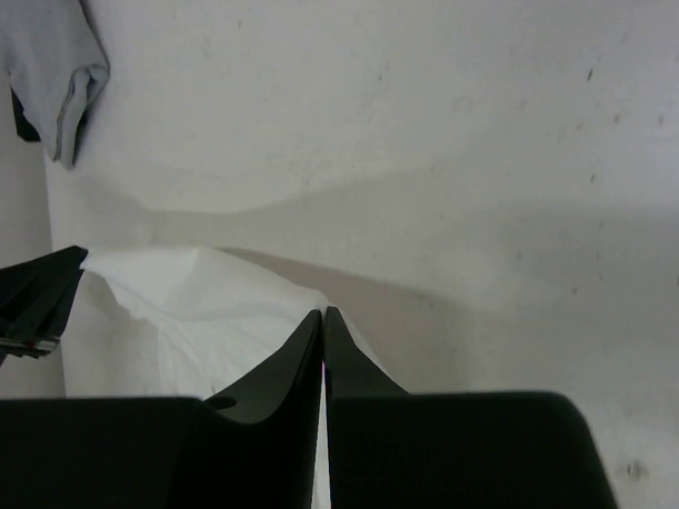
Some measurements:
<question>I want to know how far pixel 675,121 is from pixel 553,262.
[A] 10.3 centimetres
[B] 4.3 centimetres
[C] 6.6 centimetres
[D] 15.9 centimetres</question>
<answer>C</answer>
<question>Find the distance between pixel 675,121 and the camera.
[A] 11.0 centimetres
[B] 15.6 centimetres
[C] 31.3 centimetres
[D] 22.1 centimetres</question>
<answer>B</answer>
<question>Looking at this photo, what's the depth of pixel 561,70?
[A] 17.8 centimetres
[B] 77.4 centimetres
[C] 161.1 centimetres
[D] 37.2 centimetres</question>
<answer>A</answer>
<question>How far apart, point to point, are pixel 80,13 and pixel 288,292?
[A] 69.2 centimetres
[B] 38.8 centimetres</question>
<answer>B</answer>
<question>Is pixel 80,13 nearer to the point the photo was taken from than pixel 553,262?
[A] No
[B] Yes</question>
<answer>A</answer>
